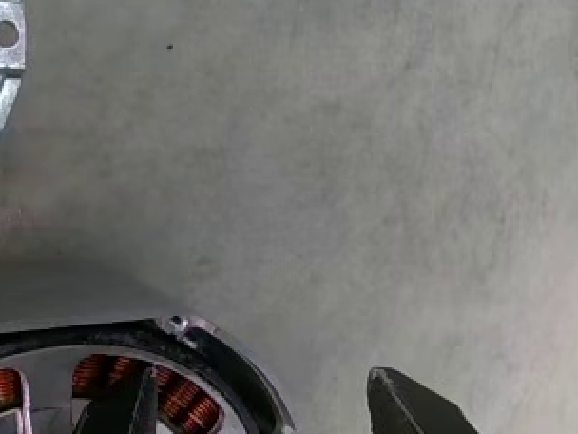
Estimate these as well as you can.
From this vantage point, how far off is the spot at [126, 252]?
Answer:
Around 13cm
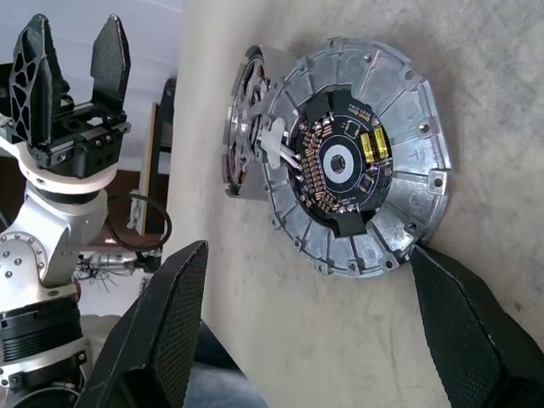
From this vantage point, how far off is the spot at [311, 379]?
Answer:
Around 16cm
